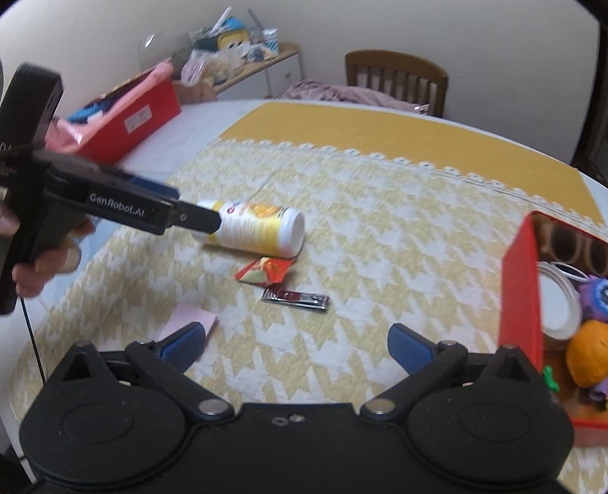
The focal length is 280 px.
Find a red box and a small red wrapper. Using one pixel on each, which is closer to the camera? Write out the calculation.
Red box: pixel (520, 316), depth ≈ 15.6 cm
Small red wrapper: pixel (265, 271), depth ≈ 23.3 cm
Compare the depths: 15.6 < 23.3
Closer: red box
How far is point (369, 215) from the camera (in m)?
0.292
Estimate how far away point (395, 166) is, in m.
0.344
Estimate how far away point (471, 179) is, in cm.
31.2
